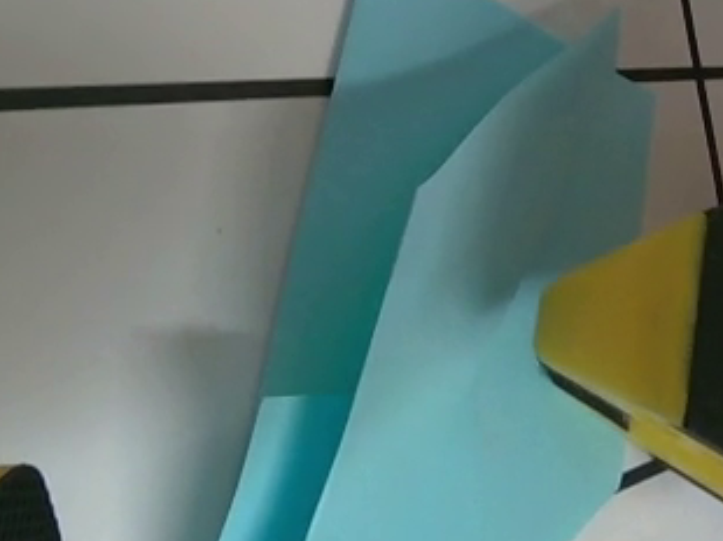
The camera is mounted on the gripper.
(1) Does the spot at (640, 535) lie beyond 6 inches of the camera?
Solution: yep
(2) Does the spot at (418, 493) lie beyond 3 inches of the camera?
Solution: yep
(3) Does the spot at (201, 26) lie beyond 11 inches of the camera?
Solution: nope
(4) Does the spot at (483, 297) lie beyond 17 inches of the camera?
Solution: nope
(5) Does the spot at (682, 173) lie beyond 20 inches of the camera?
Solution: nope
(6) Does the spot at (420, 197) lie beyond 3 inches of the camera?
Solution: yep
